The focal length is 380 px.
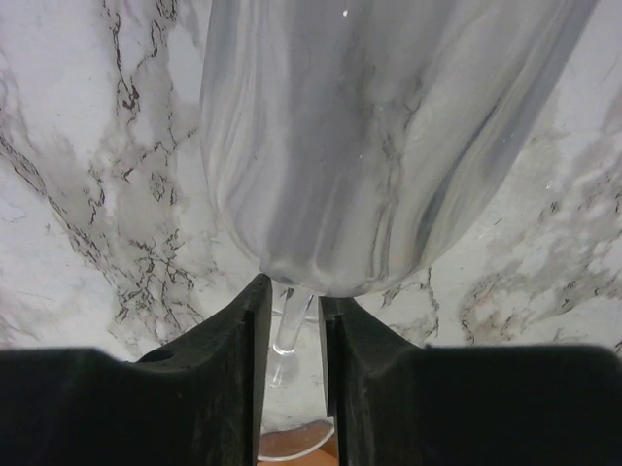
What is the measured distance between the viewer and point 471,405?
0.031 metres

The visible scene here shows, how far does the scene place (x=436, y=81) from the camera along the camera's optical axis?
0.364 ft

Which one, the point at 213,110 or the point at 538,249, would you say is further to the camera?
the point at 538,249

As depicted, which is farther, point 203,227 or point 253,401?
point 203,227

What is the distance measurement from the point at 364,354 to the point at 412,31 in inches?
3.37

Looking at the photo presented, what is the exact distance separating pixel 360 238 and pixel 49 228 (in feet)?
0.499

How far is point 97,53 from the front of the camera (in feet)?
0.407

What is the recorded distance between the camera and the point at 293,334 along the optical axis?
0.207 meters

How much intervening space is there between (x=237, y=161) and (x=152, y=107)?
0.037 meters

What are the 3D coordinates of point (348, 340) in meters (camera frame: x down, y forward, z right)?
(0.023, 0.083, 0.008)

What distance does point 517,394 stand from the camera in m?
0.032

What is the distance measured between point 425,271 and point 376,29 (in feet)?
0.322

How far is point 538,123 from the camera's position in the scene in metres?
0.117

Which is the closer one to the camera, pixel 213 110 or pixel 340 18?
pixel 340 18

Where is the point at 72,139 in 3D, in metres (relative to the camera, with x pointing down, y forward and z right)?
(-0.037, 0.147, -0.094)

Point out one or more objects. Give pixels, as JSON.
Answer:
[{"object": "clear wine glass", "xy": [389, 146]}]

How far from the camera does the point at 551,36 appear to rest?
10.1 centimetres

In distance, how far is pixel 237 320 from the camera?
0.313 ft
